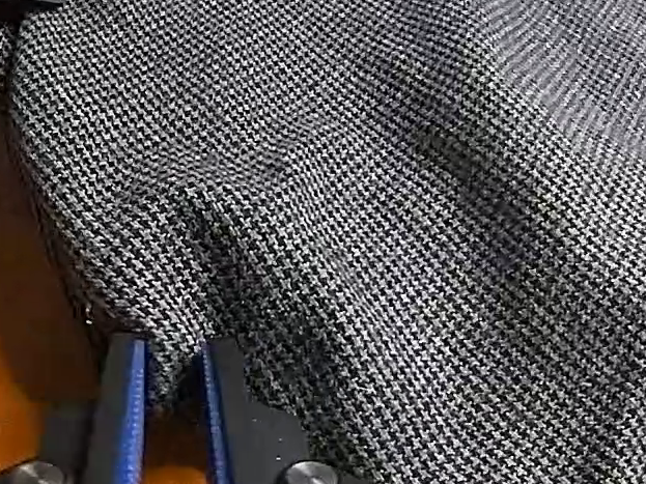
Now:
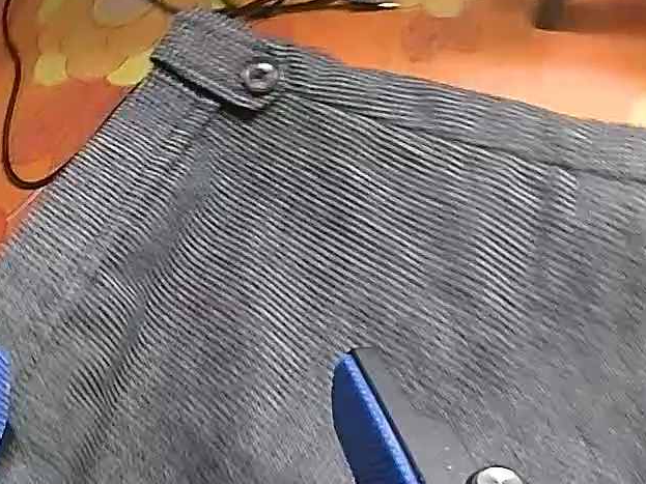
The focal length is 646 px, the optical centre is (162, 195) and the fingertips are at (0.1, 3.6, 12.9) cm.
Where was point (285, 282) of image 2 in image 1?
out of view
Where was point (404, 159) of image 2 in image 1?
out of view
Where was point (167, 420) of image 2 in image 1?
[352, 53]
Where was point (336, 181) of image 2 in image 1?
out of view
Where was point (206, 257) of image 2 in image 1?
out of view
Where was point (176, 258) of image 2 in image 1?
out of view
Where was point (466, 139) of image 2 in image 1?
out of view
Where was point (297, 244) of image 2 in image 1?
out of view
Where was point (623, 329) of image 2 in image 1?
out of view
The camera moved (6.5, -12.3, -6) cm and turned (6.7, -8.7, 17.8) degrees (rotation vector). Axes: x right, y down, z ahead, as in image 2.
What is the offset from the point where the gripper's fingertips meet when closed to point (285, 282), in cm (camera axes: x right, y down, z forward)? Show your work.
Match in image 1: out of view, so can't triangulate
Depth ≈ 23.4 cm
Right of the camera = (x − centre x) × depth / focal length = (285 − 162) × 23.4 / 646 = 4.5 cm
Down from the camera = (y − centre y) × depth / focal length = (282 − 195) × 23.4 / 646 = 3.2 cm
Offset = (right, down, depth) − fingertips = (4.5, 3.2, 23.4) − (0.1, 3.6, 12.9) = (4.4, -0.4, 10.5) cm
Is that point where the fingertips would close? no
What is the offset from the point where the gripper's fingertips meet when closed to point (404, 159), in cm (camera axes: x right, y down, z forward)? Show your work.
Match in image 1: out of view, so can't triangulate
Depth ≈ 23.8 cm
Right of the camera ≈ 9.4 cm
Down from the camera ≈ -1.4 cm
Offset = (right, down, depth) − fingertips = (9.4, -1.4, 23.8) − (0.1, 3.6, 12.9) = (9.3, -5.0, 10.9) cm
Is that point where the fingertips would close? no
